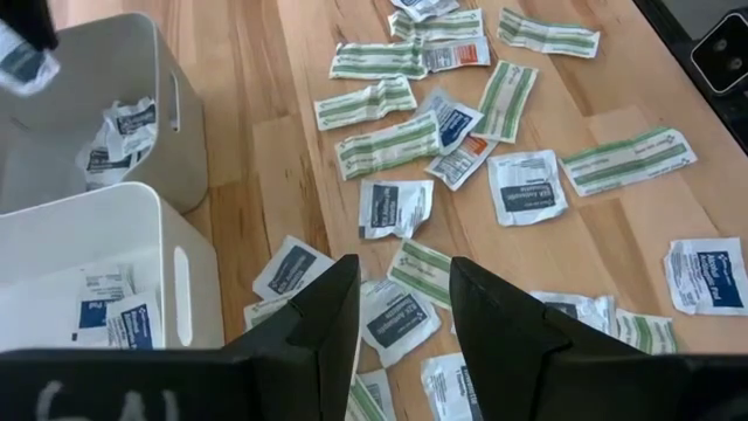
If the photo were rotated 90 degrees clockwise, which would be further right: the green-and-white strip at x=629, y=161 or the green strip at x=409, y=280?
the green-and-white strip
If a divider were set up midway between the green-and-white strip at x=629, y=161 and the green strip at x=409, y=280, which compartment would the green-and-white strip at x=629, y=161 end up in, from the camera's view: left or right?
right
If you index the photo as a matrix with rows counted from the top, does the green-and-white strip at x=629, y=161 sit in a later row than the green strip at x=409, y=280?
no
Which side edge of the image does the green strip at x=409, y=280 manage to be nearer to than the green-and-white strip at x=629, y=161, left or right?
left
